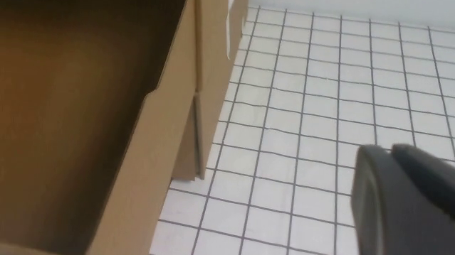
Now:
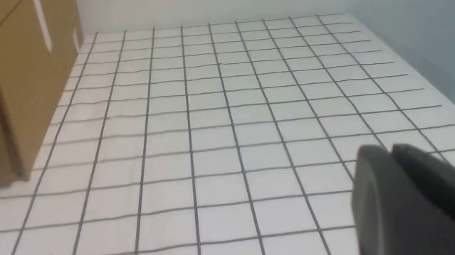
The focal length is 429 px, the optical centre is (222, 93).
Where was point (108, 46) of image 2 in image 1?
[269, 30]
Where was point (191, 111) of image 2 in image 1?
[340, 142]
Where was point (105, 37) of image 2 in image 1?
[267, 16]
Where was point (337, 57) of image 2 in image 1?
out of view
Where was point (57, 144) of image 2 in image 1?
[224, 146]
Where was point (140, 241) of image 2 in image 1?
out of view
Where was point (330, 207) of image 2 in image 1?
out of view
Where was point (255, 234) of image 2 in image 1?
out of view
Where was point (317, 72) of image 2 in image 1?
out of view
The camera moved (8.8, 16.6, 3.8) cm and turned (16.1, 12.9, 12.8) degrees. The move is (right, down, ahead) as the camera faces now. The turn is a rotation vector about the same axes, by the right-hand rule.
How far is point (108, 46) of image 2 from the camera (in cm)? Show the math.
Match in image 1: (269, 30)
Lens distortion: small
Without the rotation = (269, 30) rotated by (-16.1, -12.9, -12.8) degrees = (171, 153)
Shift in y = 153 - 46 = 107 px
Pixels from centre = 153 - 93 = 60 px
Depth = (focal length · move down - pixels from centre · move ahead) / shift = (429 · 16.6 - 60 · 3.8) / 107 = (7121.4 - 228) / 107 = 6893.4 / 107 = 64.4 cm
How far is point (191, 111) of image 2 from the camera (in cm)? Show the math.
Match in image 1: (340, 142)
Lens distortion: small
Without the rotation = (340, 142) rotated by (-16.1, -12.9, -12.8) degrees = (267, 248)
Shift in y = 248 - 111 = 137 px
Pixels from centre = 248 - 93 = 155 px
Depth = (focal length · move down - pixels from centre · move ahead) / shift = (429 · 16.6 - 155 · 3.8) / 137 = (7121.4 - 589) / 137 = 6532.4 / 137 = 47.7 cm
